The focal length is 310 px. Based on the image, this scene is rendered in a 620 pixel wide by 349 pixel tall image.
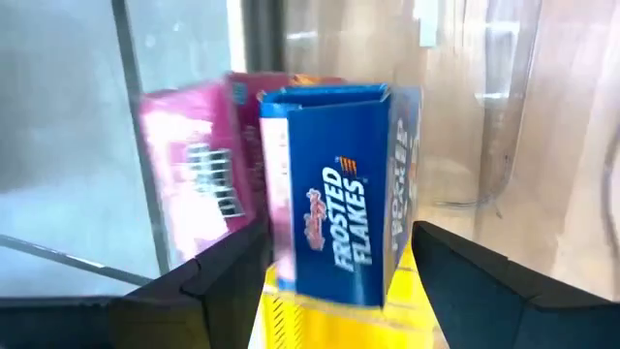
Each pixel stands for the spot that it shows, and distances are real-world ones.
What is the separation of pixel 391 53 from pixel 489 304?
0.551 feet

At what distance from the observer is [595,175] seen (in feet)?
0.581

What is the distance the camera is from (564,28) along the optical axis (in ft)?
0.539

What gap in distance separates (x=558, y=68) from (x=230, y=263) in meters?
0.198

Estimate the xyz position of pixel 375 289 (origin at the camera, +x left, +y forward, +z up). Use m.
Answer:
(-0.019, 0.096, -0.034)

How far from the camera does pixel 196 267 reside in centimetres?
7.1

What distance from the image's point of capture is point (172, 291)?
60 millimetres

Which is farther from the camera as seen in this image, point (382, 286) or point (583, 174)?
point (583, 174)

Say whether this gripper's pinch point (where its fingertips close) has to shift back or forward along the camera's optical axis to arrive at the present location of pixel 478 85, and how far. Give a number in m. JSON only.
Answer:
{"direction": "forward", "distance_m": 0.076}

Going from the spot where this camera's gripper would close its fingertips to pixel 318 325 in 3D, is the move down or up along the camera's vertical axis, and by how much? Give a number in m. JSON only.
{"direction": "down", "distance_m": 0.109}

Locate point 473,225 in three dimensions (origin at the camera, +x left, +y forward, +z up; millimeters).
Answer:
(-107, 209, -32)

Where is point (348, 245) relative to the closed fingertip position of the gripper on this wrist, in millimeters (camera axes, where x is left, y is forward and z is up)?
(-1, -13, -2)

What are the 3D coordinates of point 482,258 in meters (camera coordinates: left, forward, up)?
(-0.041, 0.075, -0.019)

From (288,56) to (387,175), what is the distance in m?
0.163

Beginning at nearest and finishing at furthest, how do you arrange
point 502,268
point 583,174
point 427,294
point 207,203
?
point 502,268, point 427,294, point 207,203, point 583,174

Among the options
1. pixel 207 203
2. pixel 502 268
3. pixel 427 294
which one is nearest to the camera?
pixel 502 268

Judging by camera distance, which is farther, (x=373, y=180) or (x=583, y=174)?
(x=583, y=174)

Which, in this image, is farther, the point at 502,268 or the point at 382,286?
the point at 382,286

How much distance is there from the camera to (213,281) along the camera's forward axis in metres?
0.064

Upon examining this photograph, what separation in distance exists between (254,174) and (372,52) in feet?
0.435

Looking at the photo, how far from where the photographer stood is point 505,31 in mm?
173

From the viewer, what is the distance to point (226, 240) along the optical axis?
0.283ft

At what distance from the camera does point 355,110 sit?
0.278 ft

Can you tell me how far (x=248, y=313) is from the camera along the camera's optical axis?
0.279 feet

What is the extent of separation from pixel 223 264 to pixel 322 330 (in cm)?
23.2

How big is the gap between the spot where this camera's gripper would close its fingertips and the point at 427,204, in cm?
12.7

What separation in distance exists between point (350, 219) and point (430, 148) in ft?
0.438
